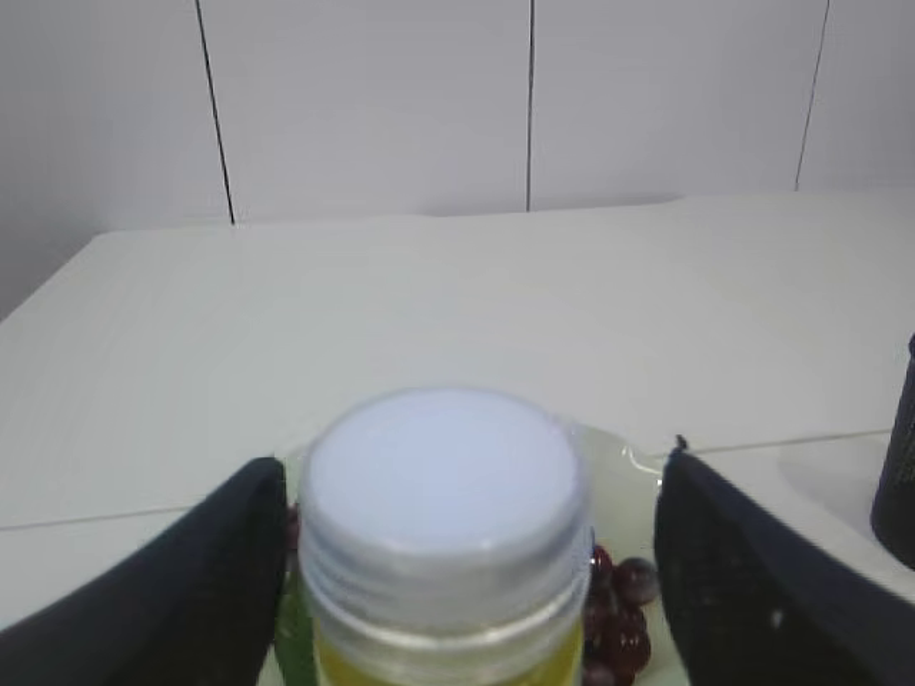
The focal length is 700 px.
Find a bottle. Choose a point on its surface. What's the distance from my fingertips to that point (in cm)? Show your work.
Where the fingertips would meet: pixel (471, 504), depth: about 12.0 cm
Bottle: pixel (446, 535), depth: about 8.5 cm
Forward = object depth - fingertip depth = 8.5 - 12.0 = -3.5 cm
Right of the fingertips: about -0.4 cm
Down from the fingertips: about -0.6 cm
Distance = sqrt(forward^2 + right^2 + down^2) = sqrt((-3.5)^2 + (-0.4)^2 + (-0.6)^2) = 3.6 cm
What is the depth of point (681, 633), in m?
0.11
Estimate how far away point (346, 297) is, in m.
0.70
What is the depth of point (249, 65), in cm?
85.7
